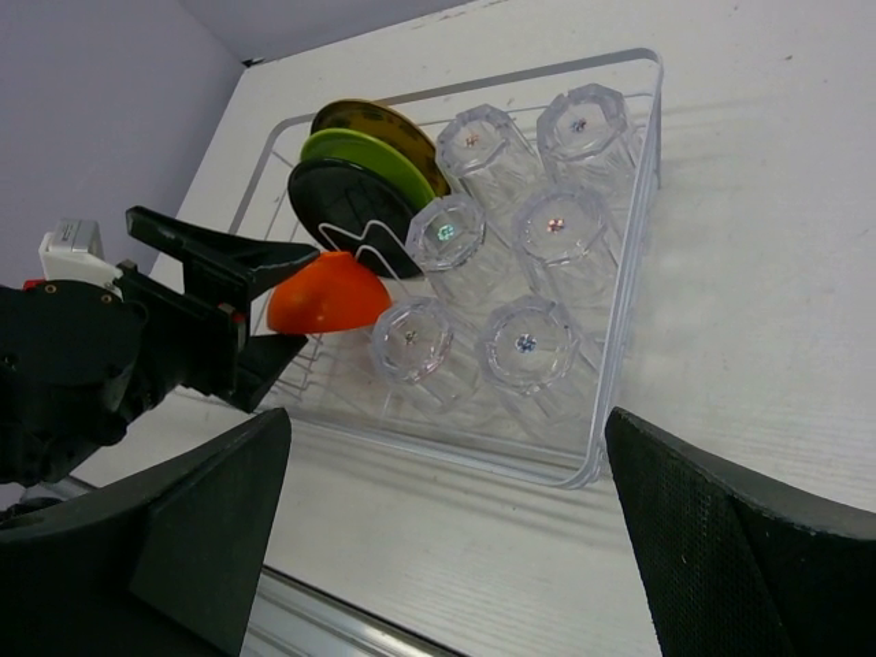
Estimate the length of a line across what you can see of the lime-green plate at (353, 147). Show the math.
Physical size ≈ 11.7 cm
Edges: (309, 137), (431, 189)
Size in pixels = √((431 - 309)² + (189 - 137)²) = 133 px
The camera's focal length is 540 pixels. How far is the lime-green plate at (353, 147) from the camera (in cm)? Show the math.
Depth = focal length · physical size / size in pixels = 540 · 11.7 / 133 = 47.5 cm
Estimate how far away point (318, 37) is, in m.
0.856
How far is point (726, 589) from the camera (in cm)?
8.4
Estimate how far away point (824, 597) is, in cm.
6.2
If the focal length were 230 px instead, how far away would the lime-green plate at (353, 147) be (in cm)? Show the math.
Depth = focal length · physical size / size in pixels = 230 · 11.7 / 133 = 20.2 cm
